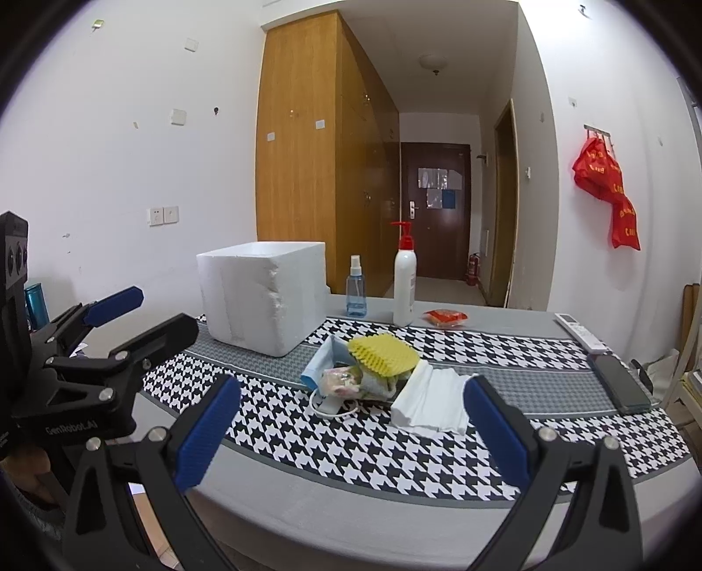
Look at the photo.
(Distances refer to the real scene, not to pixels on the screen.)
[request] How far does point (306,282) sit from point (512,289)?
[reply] around 202.7 cm
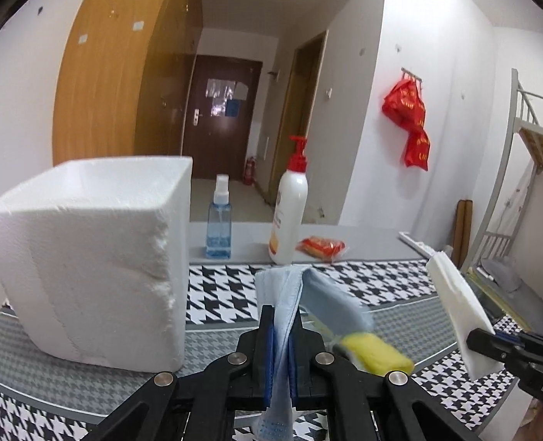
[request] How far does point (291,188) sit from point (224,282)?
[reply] around 16.0 cm
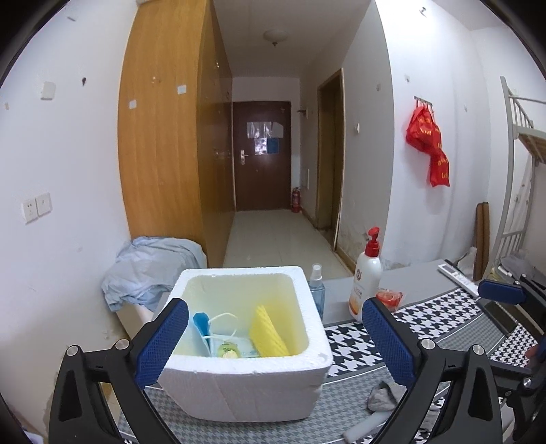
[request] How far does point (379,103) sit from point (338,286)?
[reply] around 143.1 cm
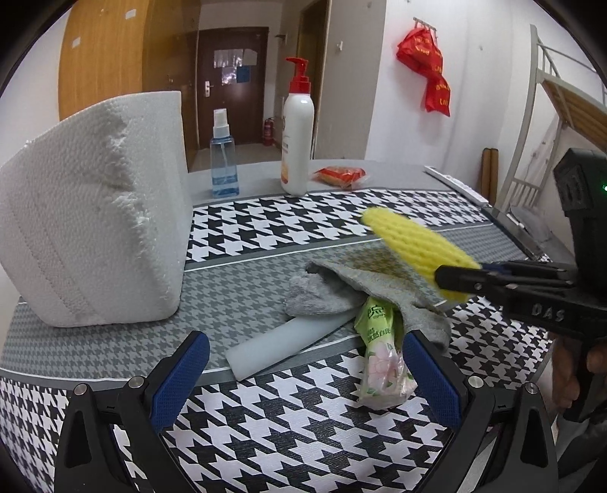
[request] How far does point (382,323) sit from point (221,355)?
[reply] around 11.0 cm
